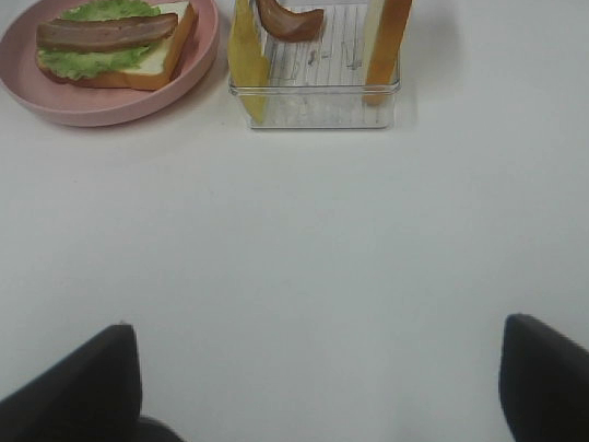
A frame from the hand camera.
- Say which is more distant from the camera: the spot at [203, 428] or the spot at [483, 23].
- The spot at [483, 23].
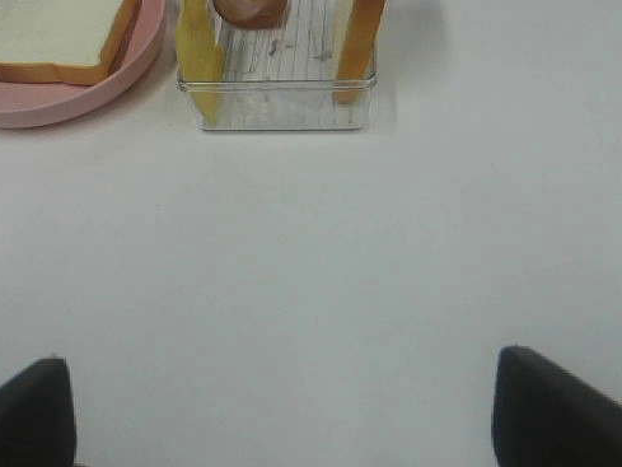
- Say which is more distant from the camera: the spot at [503, 391] or the spot at [561, 3].
- The spot at [561, 3].
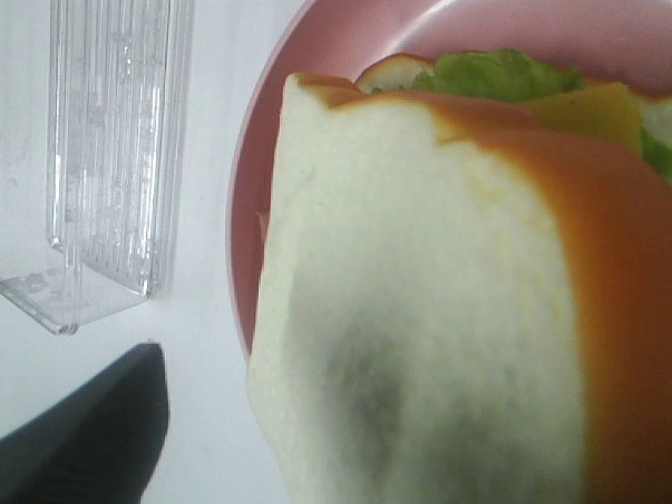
- Say which is more distant from the camera: the spot at [86, 497] or the spot at [506, 13].
- The spot at [506, 13].
